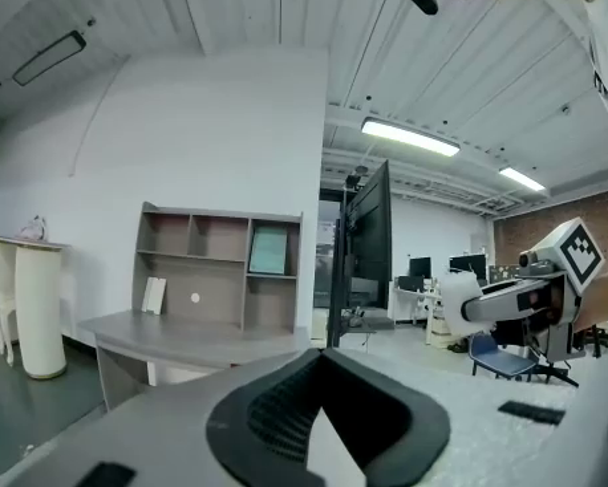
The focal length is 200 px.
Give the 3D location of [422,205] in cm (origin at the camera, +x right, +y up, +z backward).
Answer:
(253.8, 85.0, -386.7)

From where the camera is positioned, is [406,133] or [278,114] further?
[406,133]

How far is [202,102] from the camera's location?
1.182m

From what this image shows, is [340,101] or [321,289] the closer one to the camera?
[340,101]

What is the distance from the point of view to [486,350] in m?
1.114

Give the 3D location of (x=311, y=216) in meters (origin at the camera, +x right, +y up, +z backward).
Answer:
(0.041, 0.153, -1.139)

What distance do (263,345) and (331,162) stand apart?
3.031 meters

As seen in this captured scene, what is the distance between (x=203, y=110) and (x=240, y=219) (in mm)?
878

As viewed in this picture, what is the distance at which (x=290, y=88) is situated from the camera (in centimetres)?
125.6

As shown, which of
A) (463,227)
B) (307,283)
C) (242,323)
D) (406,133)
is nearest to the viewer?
(242,323)

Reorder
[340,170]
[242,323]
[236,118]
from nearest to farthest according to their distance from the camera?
[242,323] < [236,118] < [340,170]

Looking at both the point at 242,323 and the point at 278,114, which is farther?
the point at 278,114

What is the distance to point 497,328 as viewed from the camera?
16.2 cm

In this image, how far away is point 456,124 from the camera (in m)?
1.958

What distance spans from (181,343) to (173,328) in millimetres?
181

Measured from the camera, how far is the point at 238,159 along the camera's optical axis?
1.145m

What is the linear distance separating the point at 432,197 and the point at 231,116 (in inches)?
158.07

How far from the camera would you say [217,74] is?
1.226 m

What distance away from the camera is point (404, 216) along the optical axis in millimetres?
3787

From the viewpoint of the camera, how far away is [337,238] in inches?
70.91

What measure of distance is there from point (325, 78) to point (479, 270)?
249.2cm

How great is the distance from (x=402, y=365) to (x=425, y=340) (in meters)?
3.578

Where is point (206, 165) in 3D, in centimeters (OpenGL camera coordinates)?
(-59.4, 47.8, -112.5)
